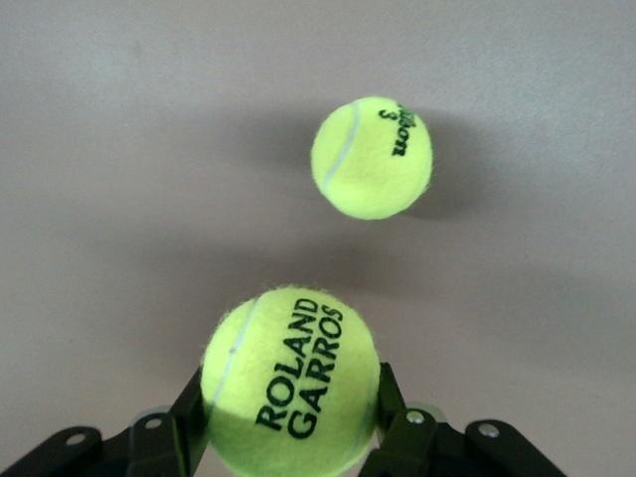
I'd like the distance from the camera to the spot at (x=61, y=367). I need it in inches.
Approx. 15.8 in.
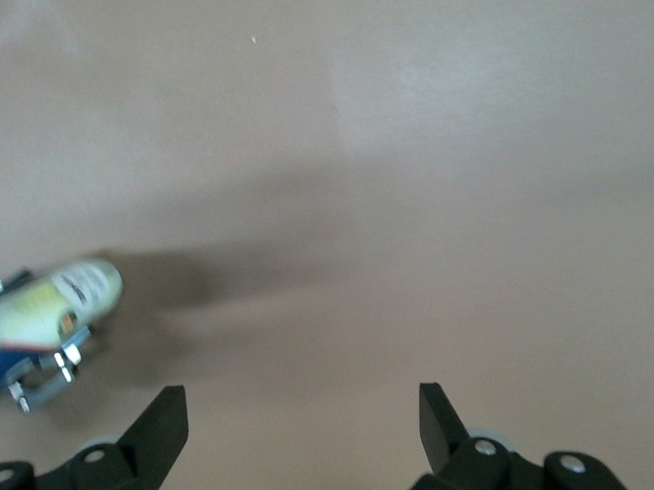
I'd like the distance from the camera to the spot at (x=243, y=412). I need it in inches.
Approx. 22.2 in.
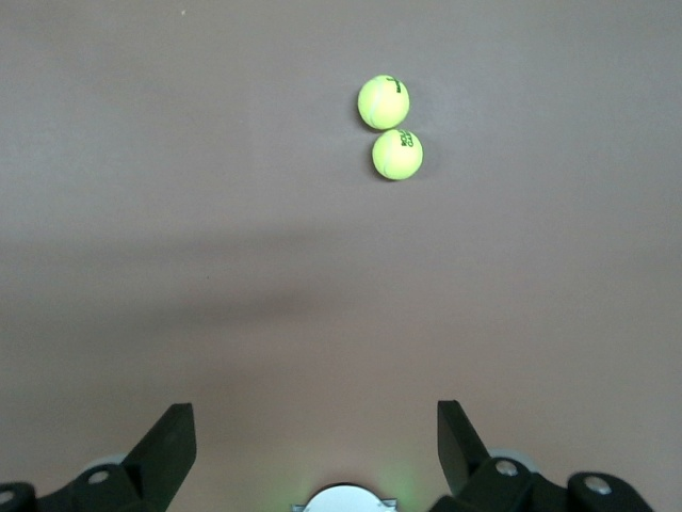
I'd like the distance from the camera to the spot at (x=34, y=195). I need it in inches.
Approx. 23.5 in.
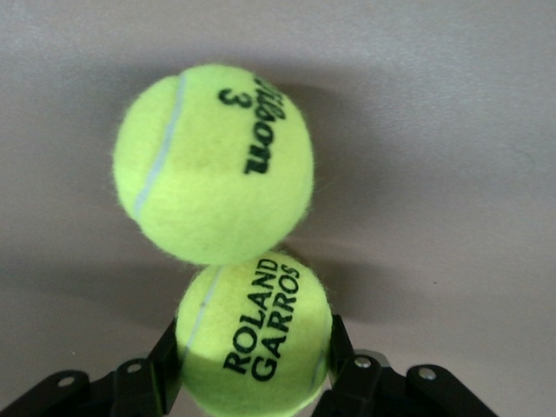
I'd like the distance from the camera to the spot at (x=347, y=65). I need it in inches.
Approx. 5.4 in.
